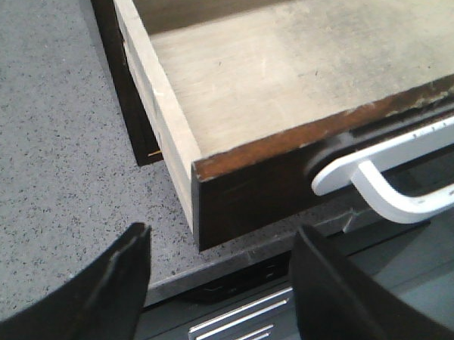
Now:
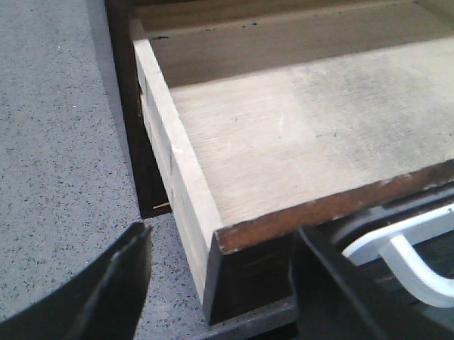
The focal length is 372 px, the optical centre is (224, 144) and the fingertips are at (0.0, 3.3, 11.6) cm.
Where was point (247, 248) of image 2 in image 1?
[221, 175]
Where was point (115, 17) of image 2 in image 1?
out of view
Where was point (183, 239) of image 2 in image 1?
[173, 178]
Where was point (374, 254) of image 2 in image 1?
[345, 180]
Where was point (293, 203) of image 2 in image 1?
[264, 135]
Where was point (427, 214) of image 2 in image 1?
[393, 140]
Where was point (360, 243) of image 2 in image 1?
[329, 169]
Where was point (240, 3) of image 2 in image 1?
out of view
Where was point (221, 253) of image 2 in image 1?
[198, 181]
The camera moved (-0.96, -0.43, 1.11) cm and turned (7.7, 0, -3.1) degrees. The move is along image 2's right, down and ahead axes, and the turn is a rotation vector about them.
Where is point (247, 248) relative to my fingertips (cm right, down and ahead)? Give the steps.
Same point in image 1: (221, 175)
Lens distortion: small
Without the rotation = (221, 175) rotated by (-7.7, 0, 3.1) degrees = (218, 226)
Shift in x = 218 − 247 = -29 px
Pixels from centre = 218 − 224 = -6 px
Depth = (focal length × move right − pixels from centre × move ahead) / shift = (372 × (-0.96) − (-6) × 1.11) / (-29) = (-357.12 − (-6.66)) / (-29) = -350.46 / (-29) = 12.1 cm
Right of the camera = (x − centre x) × depth / focal length = (247 − 224) × 12.1 / 372 = 0.7 cm
Down from the camera = (y − centre y) × depth / focal length = (248 − 144) × 12.1 / 372 = 3.4 cm
Offset = (right, down, depth) − fingertips = (0.7, 3.4, 12.1) − (0.0, 3.3, 11.6) = (0.7, 0.1, 0.5) cm
Between the fingers? yes
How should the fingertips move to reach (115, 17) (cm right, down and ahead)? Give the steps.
Same point in image 1: out of view, so can't triangulate
Depth ≈ 20.3 cm
Right of the camera = (x − centre x) × depth / focal length = (115 − 224) × 20.3 / 372 = -5.9 cm
Down from the camera = (y − centre y) × depth / focal length = (17 − 144) × 20.3 / 372 = -6.9 cm
Offset = (right, down, depth) − fingertips = (-5.9, -6.9, 20.3) − (0.0, 3.3, 11.6) = (-5.9, -10.2, 8.7) cm
Between the fingers? no
